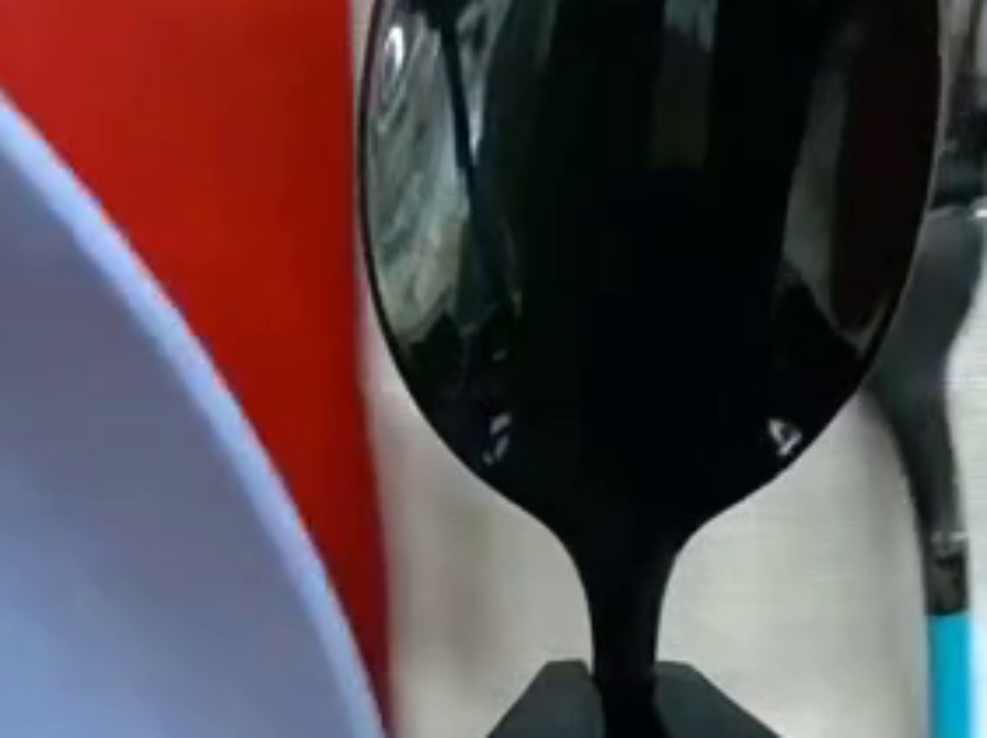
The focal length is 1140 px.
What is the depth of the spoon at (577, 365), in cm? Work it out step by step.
Physical size: about 4.0 cm
Edges: (397, 365), (869, 365)
Apparent size = 869 - 397 = 472 px
Depth = focal length * physical size / apparent size = 1140 * 4.0 / 472 = 9.7 cm
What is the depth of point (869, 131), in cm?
9.1
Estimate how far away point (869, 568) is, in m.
0.136
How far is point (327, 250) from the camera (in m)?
0.120
